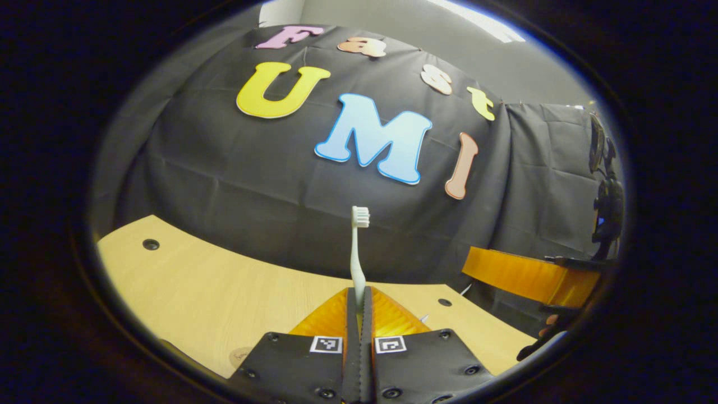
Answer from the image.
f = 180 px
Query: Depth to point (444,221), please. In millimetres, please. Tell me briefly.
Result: Looking through the camera, point (444,221) is about 768 mm away.
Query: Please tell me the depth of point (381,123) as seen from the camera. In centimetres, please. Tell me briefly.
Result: Point (381,123) has a depth from the camera of 66.7 cm.
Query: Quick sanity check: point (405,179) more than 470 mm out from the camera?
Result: Yes.
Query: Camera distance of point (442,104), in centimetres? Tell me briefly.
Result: From the viewpoint of this photo, point (442,104) is 71.6 cm away.
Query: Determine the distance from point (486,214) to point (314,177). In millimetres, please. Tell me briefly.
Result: From point (486,214) to point (314,177) it is 888 mm.
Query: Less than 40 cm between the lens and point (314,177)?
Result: No.
